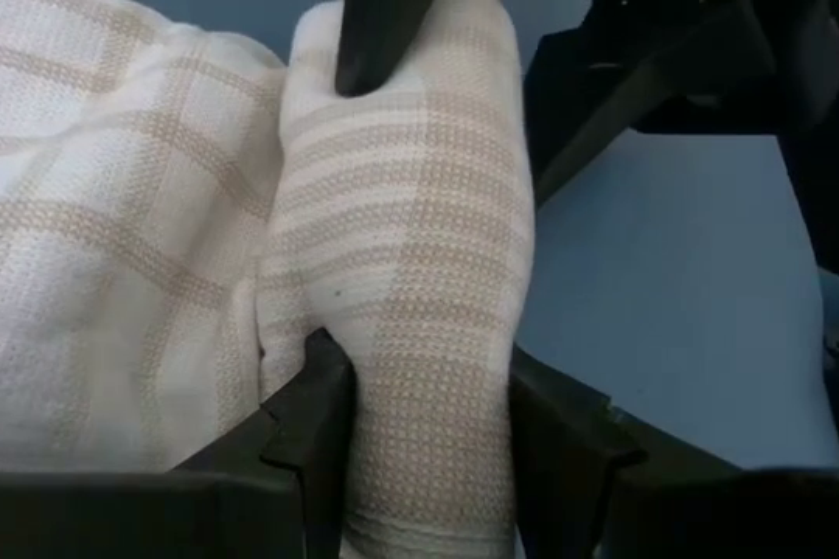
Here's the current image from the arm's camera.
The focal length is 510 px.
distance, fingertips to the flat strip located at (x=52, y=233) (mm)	77
